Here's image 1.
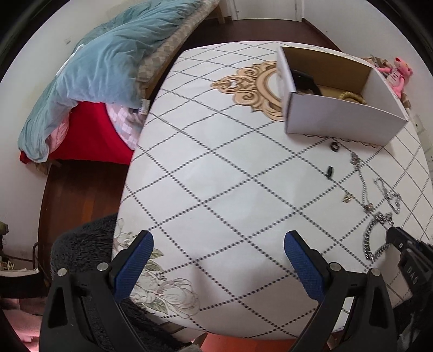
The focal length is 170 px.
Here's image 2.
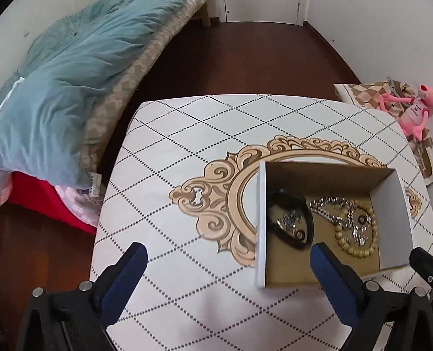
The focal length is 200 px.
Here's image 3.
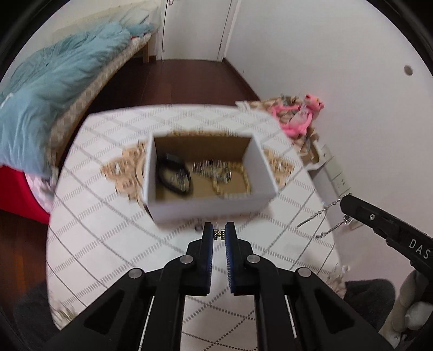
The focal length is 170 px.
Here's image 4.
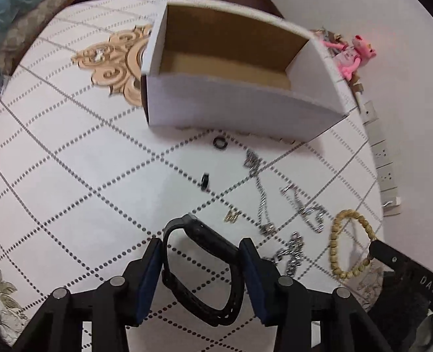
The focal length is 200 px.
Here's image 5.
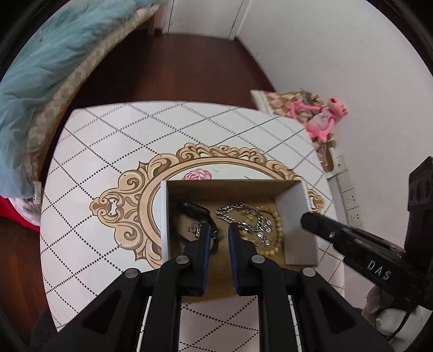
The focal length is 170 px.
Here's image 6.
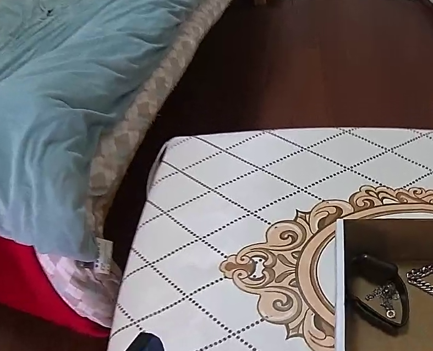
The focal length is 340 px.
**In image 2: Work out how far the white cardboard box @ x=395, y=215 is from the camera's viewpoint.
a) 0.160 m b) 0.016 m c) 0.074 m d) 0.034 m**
a

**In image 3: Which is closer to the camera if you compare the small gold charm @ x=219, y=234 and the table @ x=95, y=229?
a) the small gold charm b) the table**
a

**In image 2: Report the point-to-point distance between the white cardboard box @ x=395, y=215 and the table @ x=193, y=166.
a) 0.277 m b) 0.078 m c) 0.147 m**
a

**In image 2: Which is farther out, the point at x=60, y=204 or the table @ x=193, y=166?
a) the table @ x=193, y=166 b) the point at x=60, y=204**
b

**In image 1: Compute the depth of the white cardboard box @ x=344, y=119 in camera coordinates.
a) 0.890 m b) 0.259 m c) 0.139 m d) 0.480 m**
c

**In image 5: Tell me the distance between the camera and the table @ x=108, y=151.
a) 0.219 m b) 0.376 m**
a

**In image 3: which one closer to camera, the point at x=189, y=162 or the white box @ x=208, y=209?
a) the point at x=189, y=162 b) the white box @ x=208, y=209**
b

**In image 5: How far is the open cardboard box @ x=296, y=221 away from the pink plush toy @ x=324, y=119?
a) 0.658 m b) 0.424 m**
a

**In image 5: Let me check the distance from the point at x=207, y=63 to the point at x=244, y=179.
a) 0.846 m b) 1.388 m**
b

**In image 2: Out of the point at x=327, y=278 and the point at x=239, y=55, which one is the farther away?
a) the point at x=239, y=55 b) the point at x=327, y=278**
a

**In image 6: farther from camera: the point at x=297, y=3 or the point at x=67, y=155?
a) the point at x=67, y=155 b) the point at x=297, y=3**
b

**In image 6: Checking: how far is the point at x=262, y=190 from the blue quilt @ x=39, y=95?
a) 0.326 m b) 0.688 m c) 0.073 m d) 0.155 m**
a

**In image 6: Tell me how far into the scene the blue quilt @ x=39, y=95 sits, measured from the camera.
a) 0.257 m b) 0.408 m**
b

